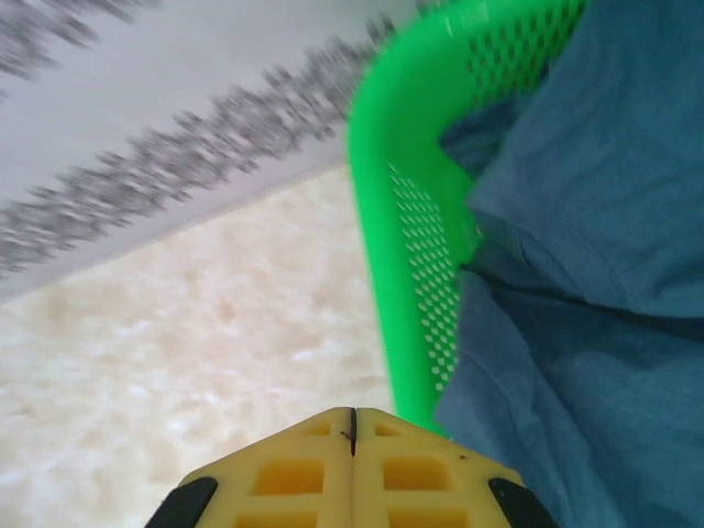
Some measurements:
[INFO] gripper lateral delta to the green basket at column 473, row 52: right 6.1 cm
